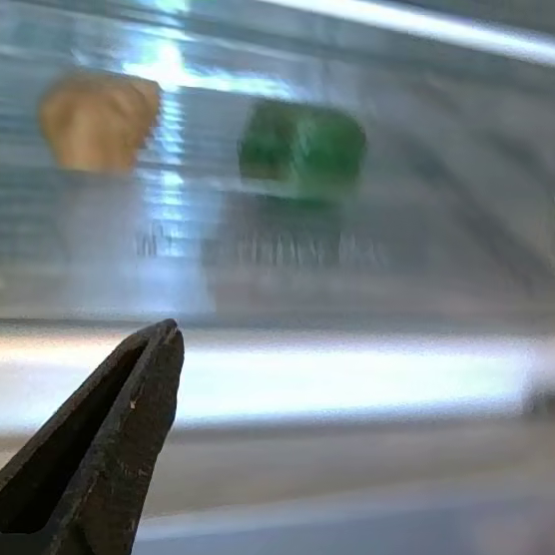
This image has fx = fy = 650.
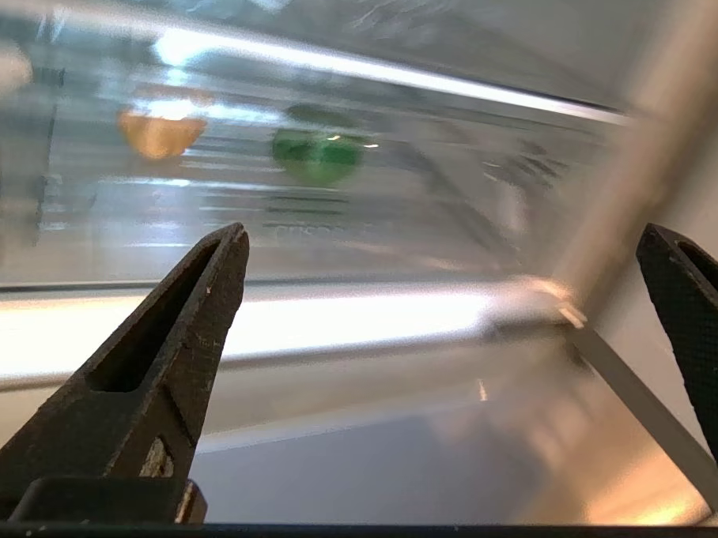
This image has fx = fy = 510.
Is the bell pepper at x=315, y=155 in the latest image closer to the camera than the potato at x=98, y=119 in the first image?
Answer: Nope
